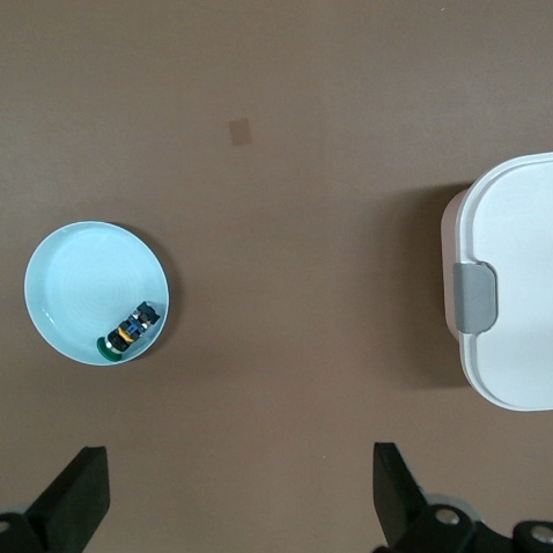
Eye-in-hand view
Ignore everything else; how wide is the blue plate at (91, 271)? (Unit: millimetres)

Around 188 mm

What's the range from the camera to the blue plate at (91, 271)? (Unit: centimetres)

Around 57.3 cm

